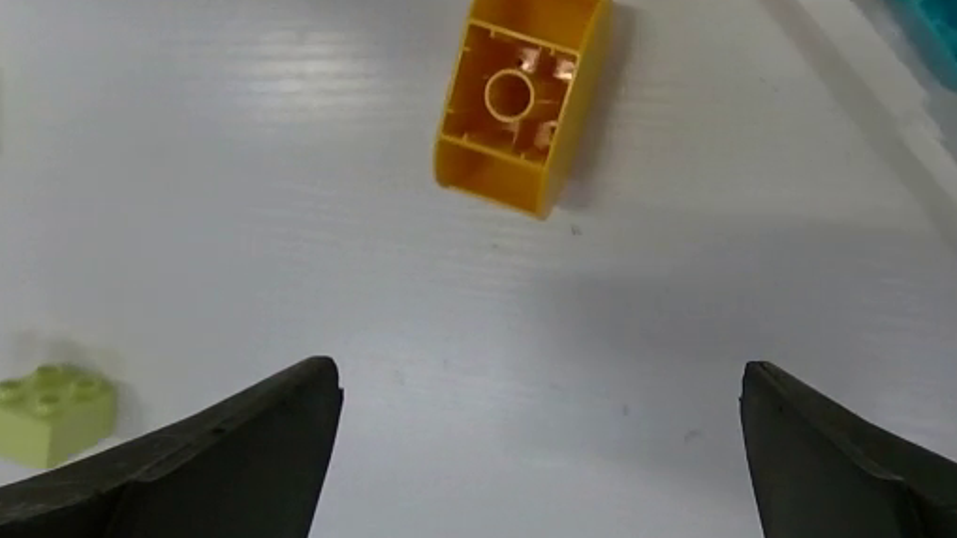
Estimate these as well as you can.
<question>Told to pick the object farther right in the photo, which should the robot choose: the orange lego @ x=534, y=44 or the lime green lego @ x=36, y=420?</question>
<answer>the orange lego</answer>
<question>Suppose the lime green lego @ x=36, y=420 was accidentally set down in the orange lego @ x=534, y=44's spot. To return it, should it go left or right in this view?</question>
<answer>left</answer>
<question>Cropping away the upper part of the picture bit by bit, which of the lime green lego @ x=36, y=420 or the orange lego @ x=534, y=44 is the last to remain?</question>
<answer>the lime green lego</answer>
<question>Scanning the photo from top to bottom, which of the orange lego @ x=534, y=44 or the lime green lego @ x=36, y=420 would you reach first?</question>
<answer>the orange lego</answer>
